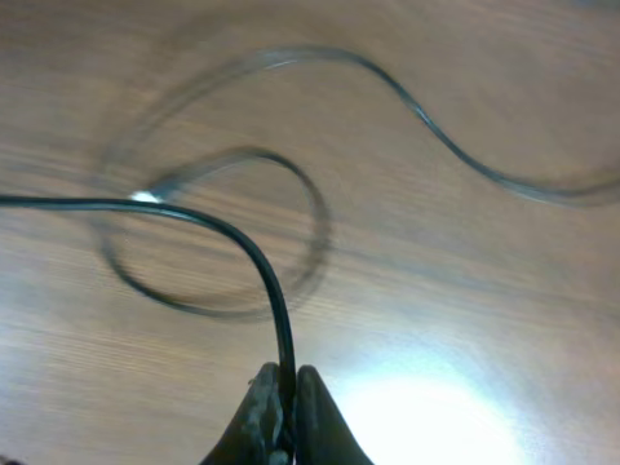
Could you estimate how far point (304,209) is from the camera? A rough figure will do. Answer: 26 cm
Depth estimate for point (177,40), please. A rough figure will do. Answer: 24 cm
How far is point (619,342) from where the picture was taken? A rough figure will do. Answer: 29 cm
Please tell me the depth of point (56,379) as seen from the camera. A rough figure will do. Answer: 24 cm
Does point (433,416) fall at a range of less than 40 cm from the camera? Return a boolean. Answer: True
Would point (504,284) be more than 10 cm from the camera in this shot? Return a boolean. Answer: True
